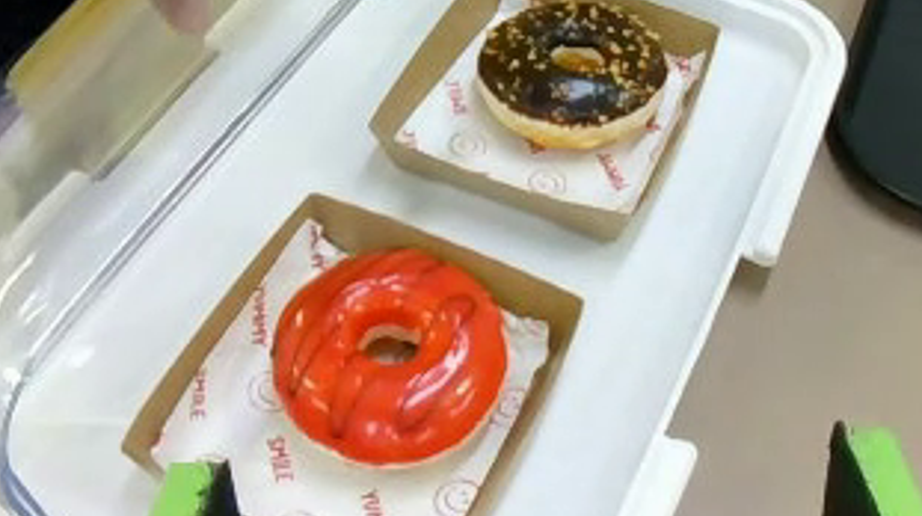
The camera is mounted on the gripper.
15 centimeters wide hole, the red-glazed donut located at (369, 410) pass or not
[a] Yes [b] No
[a] Yes
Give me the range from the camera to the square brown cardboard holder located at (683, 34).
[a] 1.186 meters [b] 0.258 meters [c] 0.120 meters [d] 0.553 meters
[d] 0.553 meters
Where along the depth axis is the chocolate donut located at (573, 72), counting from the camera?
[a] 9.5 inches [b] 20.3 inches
[b] 20.3 inches
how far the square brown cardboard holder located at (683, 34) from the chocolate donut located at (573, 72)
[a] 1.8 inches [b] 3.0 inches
[b] 3.0 inches
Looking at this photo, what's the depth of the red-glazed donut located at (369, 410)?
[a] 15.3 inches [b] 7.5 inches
[a] 15.3 inches
